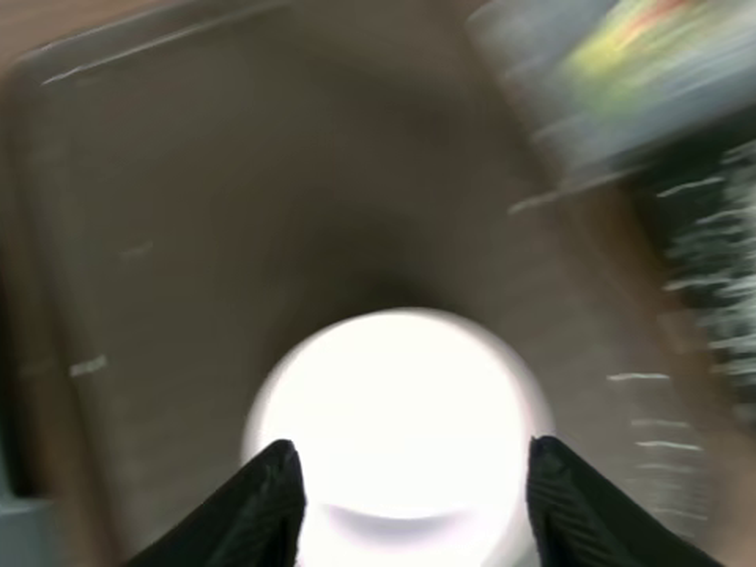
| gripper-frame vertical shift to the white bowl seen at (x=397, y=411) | 10 cm down |
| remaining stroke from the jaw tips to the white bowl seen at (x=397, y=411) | 14 cm |
